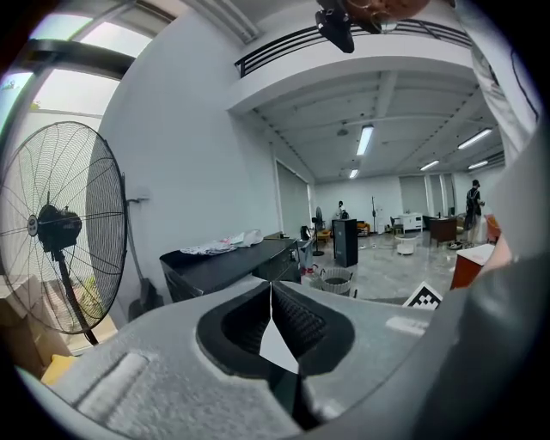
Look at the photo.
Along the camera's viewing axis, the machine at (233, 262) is 47 centimeters out.
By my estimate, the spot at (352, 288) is 181 centimeters from the camera.
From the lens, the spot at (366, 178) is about 452 centimeters away.
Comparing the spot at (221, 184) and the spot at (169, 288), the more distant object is the spot at (221, 184).
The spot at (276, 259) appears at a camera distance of 52 centimeters.
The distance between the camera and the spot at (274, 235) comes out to 209 centimeters.
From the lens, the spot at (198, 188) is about 102 centimeters away.
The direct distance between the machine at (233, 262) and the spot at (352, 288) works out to 226 centimeters.
